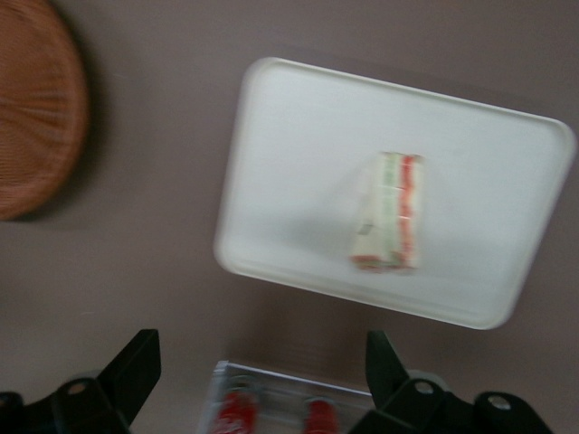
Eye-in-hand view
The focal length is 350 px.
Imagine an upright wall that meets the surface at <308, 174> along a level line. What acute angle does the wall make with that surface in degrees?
90
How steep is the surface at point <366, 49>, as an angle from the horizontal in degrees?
0
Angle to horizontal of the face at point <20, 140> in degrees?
3
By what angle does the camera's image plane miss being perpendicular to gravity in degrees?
13
